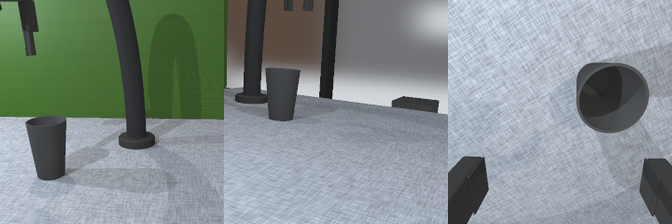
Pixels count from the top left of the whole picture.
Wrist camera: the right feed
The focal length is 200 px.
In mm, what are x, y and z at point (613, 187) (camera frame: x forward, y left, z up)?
(381, -106, -148)

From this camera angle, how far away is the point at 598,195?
38.7cm

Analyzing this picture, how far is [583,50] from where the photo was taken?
29.1cm

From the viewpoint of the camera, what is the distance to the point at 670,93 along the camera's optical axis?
31.7cm

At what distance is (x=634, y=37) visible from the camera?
28.6 cm

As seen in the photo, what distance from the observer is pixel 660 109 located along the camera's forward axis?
1.070 feet

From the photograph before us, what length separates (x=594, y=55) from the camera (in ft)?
0.963

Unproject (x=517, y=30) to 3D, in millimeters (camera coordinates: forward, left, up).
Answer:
(280, 61, 117)

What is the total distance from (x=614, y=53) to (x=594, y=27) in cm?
5.0

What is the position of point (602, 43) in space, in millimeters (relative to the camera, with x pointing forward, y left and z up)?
(288, -64, 102)

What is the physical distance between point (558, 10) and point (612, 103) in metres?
0.150

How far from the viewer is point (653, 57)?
296mm

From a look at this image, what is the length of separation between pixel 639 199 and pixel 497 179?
0.283 metres

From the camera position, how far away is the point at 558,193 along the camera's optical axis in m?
0.383

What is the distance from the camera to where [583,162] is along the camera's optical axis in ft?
1.180
